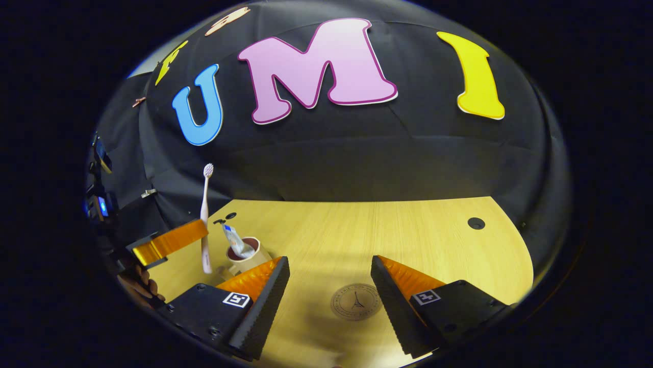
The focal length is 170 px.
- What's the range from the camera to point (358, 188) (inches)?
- Relative to the camera, point (358, 188) sits at a depth of 18.5in.
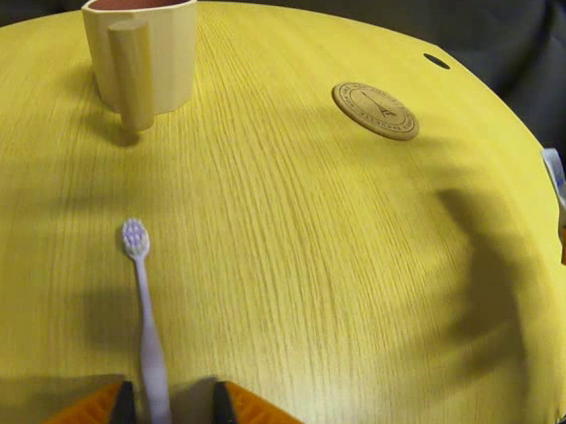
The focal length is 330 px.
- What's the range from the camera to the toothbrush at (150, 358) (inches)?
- Relative to the camera, the toothbrush at (150, 358) sits at a depth of 4.6in.
